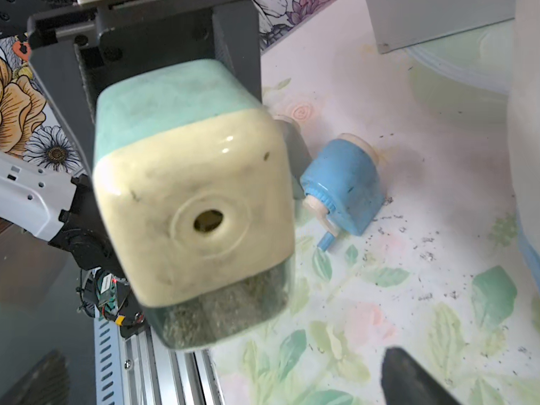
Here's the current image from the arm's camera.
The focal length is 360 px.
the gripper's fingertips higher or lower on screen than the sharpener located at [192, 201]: lower
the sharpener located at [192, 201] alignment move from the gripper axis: 1 cm left, 4 cm up
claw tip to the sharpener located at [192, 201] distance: 4 cm
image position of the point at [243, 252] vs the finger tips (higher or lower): higher
